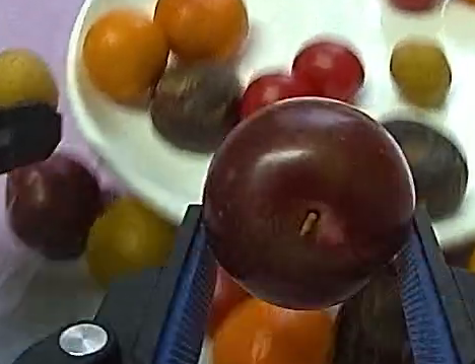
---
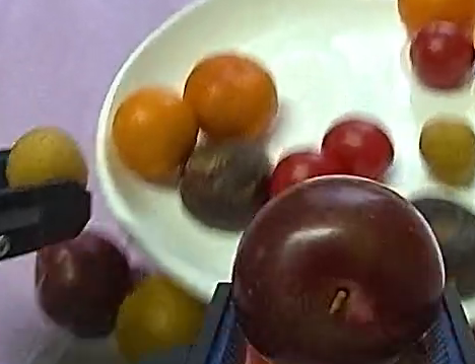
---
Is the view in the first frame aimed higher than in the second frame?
no

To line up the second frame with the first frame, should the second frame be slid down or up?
up

